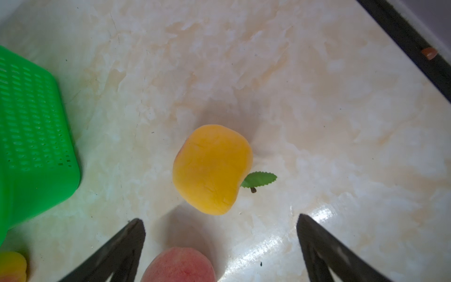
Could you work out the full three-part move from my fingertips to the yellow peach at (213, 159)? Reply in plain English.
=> 7 mm to the left, 16 mm up and 44 mm forward from the fingertips.
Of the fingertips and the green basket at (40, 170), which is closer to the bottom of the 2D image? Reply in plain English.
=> The fingertips are nearer the bottom of the 2D image than the green basket at (40, 170).
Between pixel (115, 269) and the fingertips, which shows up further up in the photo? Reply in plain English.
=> In the photo, the fingertips appear further up.
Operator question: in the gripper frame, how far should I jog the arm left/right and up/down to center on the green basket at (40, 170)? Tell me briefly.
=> It's 208 mm to the left and 25 mm down.
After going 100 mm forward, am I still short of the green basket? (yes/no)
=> No
